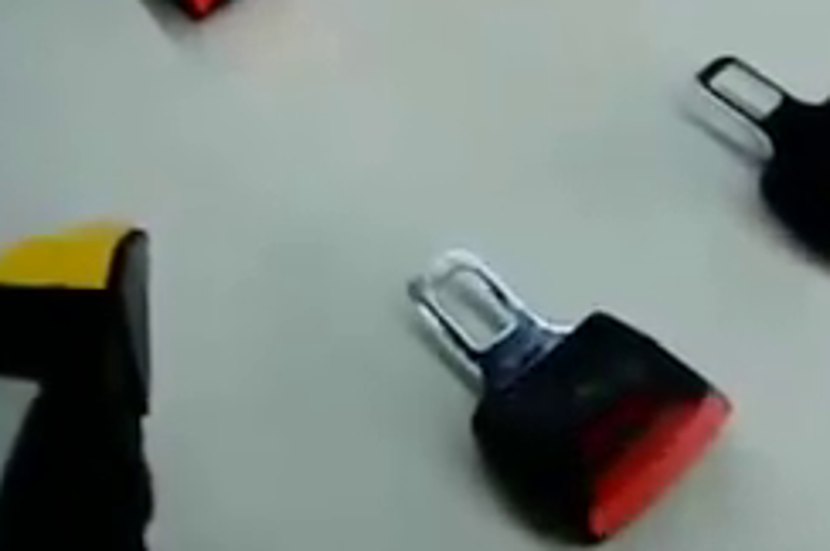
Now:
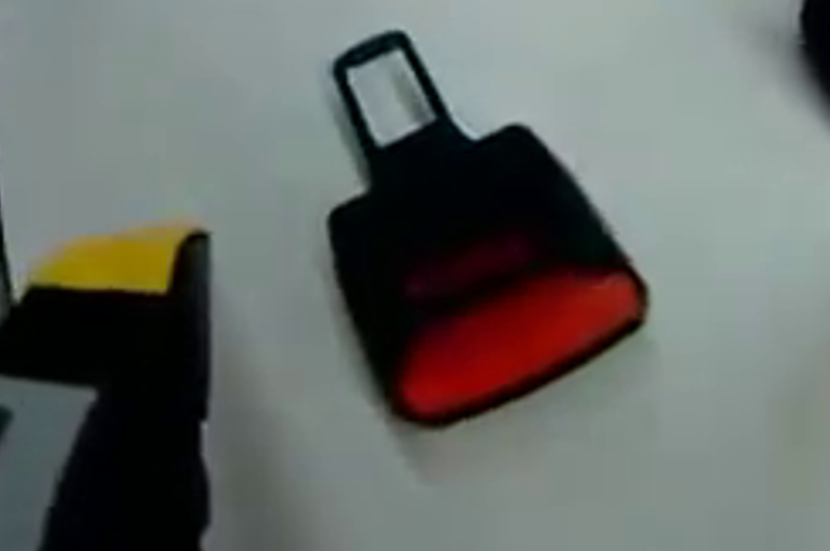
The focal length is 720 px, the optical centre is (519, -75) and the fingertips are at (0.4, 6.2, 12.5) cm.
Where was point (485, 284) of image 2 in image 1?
[626, 428]
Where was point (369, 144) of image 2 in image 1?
[469, 351]
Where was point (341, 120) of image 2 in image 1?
[432, 336]
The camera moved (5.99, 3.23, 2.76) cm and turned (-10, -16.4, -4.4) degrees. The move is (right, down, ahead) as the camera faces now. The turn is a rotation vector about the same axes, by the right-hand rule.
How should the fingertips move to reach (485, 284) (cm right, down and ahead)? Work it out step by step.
Match in image 1: (626, 428)
Lens distortion: significant, but it mostly cancels in the depth
Corrected for the turn = (626, 428) rotated by (10, 16.4, 4.4) degrees = (794, 303)
Shift in x = 794 - 485 = 309 px
Pixels from centre = 794 - 519 = 275 px
Depth = (focal length * move right - pixels from centre * move ahead) / shift = (720 * 5.99 - 275 * 2.76) / 309 = (4312.8 - 759) / 309 = 3553.8 / 309 = 11.5 cm
Right of the camera: about -0.6 cm
Down from the camera: about 6.3 cm
From the fingertips = (right, down, depth) - fingertips = (-0.6, 6.3, 11.5) - (0.4, 6.2, 12.5) = (-1.0, 0.1, -1.0) cm
Would the fingertips close on that exact spot? yes
